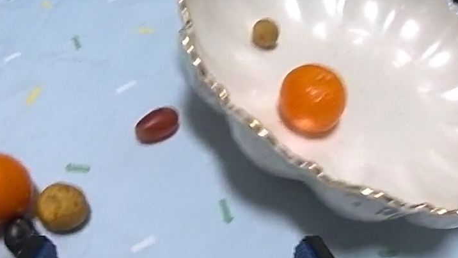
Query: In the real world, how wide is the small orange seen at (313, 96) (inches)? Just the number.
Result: 1.6
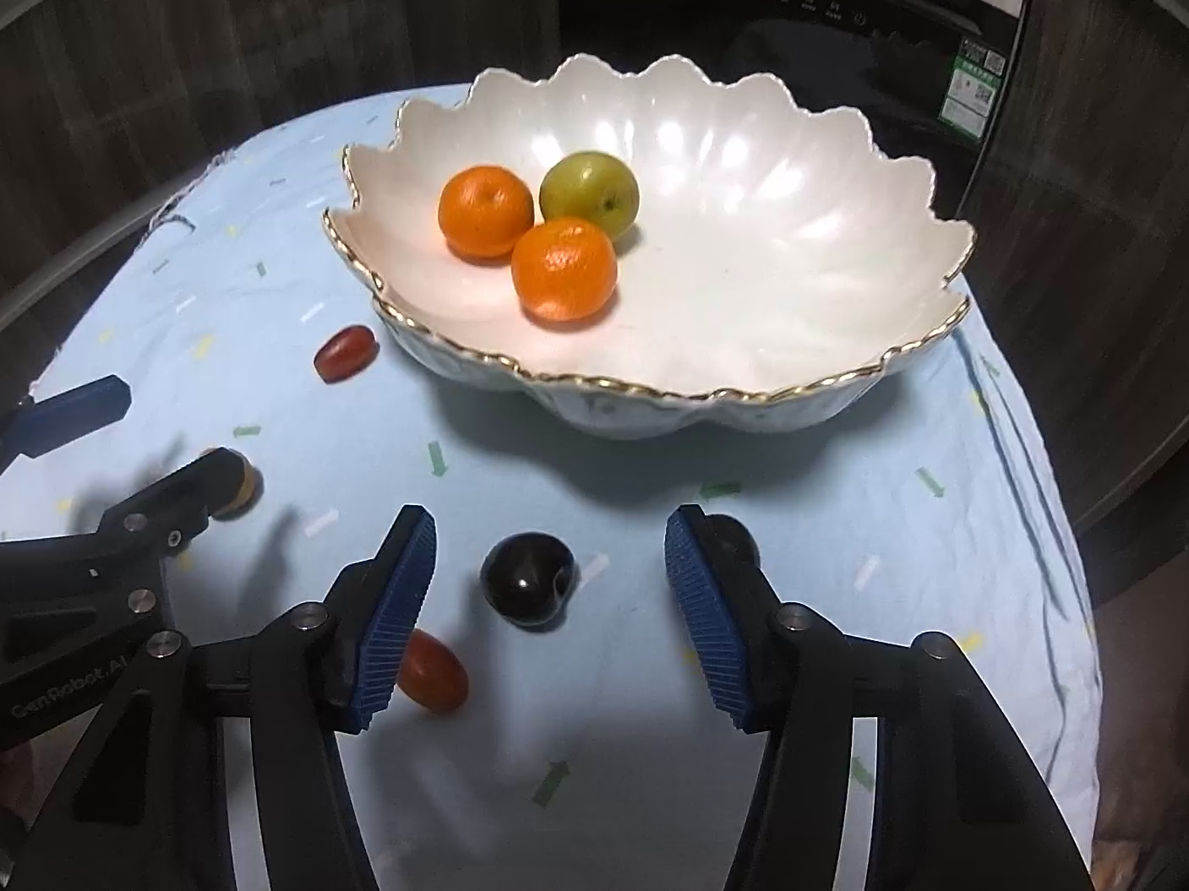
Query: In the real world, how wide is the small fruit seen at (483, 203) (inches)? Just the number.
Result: 1.8
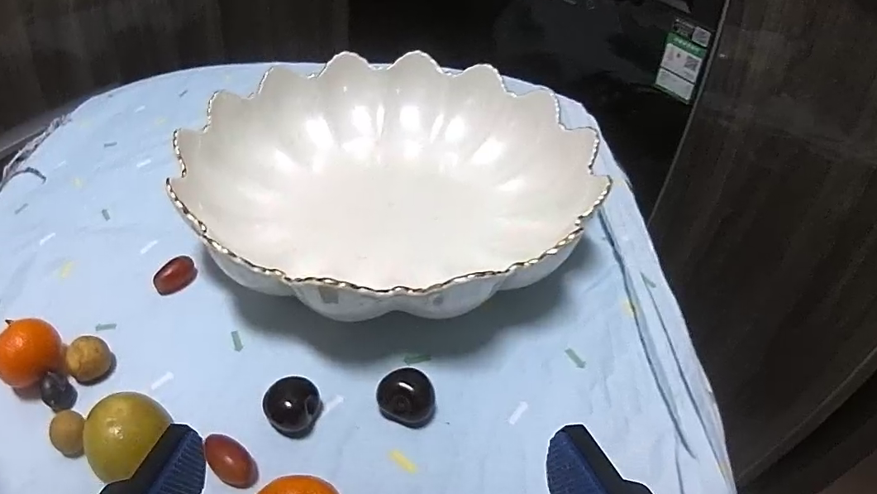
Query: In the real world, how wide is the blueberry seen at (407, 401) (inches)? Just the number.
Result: 1.1
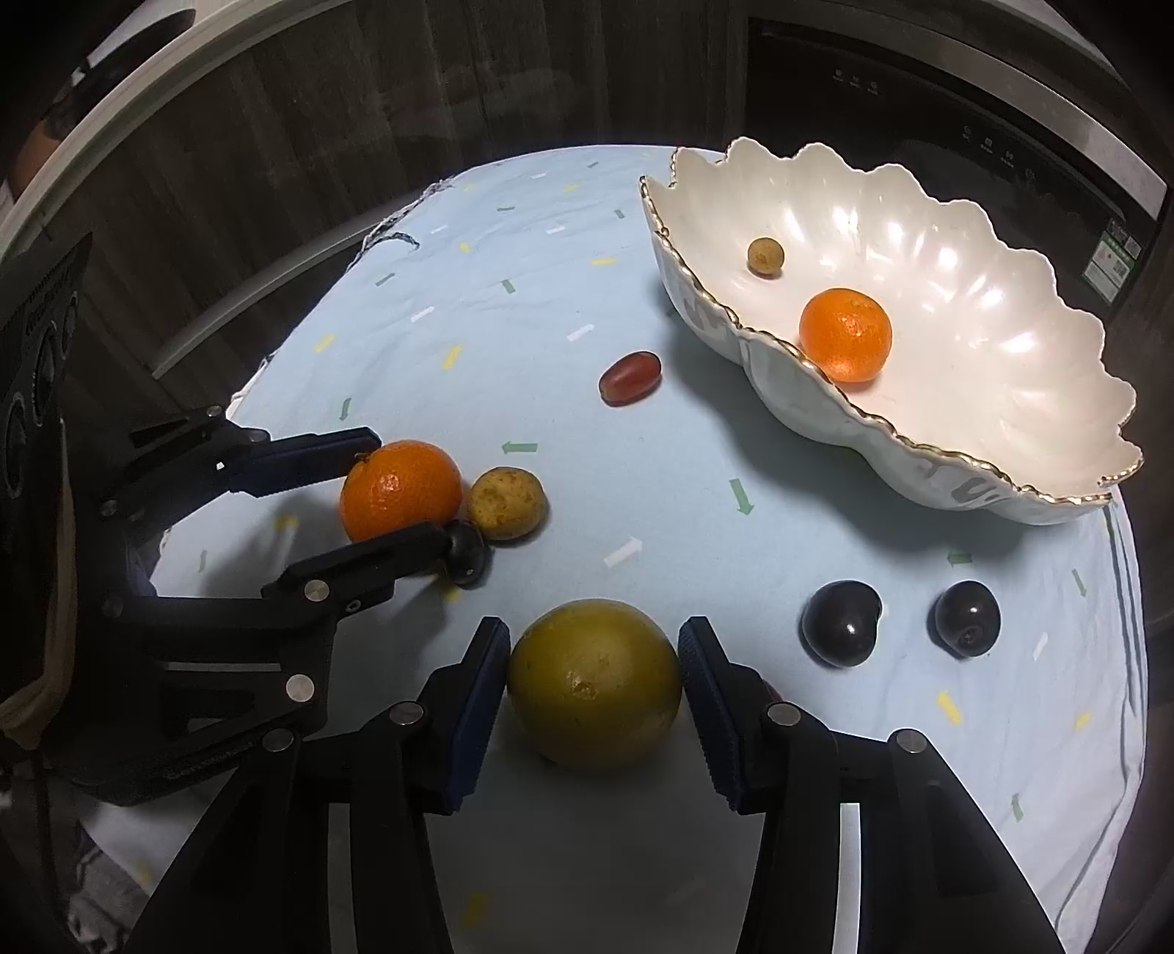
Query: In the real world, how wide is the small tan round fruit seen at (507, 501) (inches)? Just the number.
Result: 1.1
